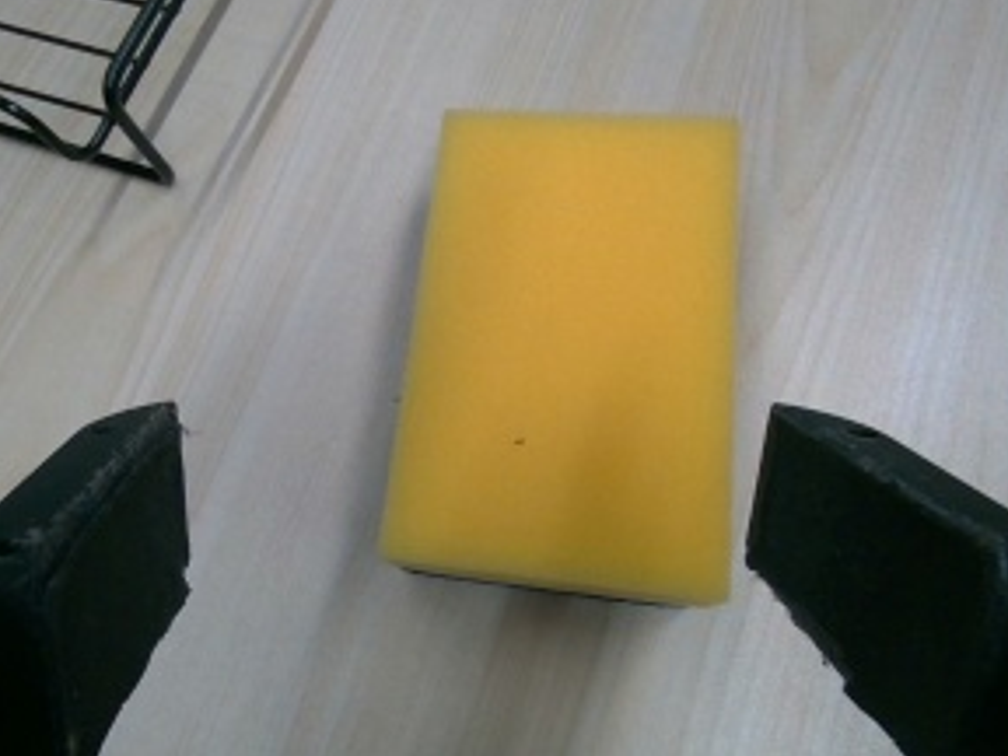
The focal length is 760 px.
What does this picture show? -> A yellow sponge lies on a pale wood-grain surface between two dark gripper jaws, with part of a black wire rack in the corner.
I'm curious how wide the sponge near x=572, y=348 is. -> 0.068 m.
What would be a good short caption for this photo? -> Yellow sponge between gripper jaws
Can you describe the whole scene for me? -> A rectangular yellow sponge with a small dark speck on top rests on a light wood-grain surface. Two dark gripper jaws come in from the left and right edges, open on either side of it. Part of a black wire rack is visible at the top left.
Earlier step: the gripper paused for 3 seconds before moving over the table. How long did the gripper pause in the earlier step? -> It paused for 3 seconds.
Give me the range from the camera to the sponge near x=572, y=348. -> 0.163 m.
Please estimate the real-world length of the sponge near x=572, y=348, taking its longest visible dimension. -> 0.108 m.
